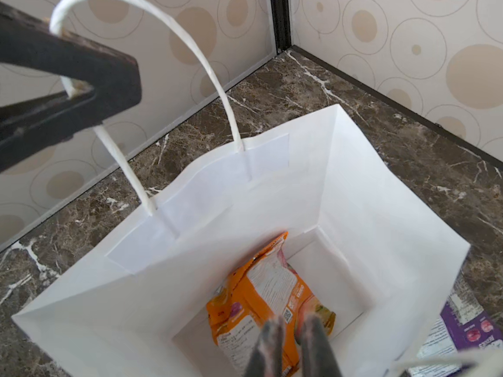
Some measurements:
As seen in the photo, from the gripper the bag at (162, 274) is off to the left.
Horizontally, the gripper falls on this side of the orange packet at (264, 290) in the photo: right
The orange packet at (264, 290), when compared with the purple snack packet at (465, 328) in the photo, sits on the left.
the bag at (162, 274) is the destination; in depth from the camera, the orange packet at (264, 290) goes closer
the purple snack packet at (465, 328) is the destination; in depth from the camera, the bag at (162, 274) goes farther
